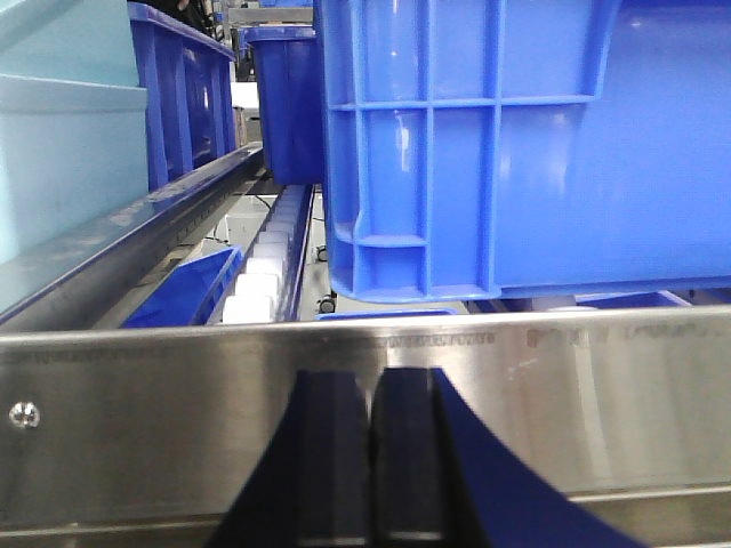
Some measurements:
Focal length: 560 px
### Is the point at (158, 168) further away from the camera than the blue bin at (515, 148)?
yes

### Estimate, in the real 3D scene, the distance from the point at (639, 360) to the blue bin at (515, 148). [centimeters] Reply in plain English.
The point at (639, 360) and the blue bin at (515, 148) are 9.7 centimeters apart.

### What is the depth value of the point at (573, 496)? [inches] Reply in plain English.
The point at (573, 496) has a depth from the camera of 8.2 inches.

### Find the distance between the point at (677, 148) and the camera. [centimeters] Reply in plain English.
Along the camera's viewing axis, the point at (677, 148) is 24.8 centimeters out.

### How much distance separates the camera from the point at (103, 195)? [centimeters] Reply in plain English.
Looking through the camera, the point at (103, 195) is about 38.9 centimeters away.

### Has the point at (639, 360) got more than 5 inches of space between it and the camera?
yes

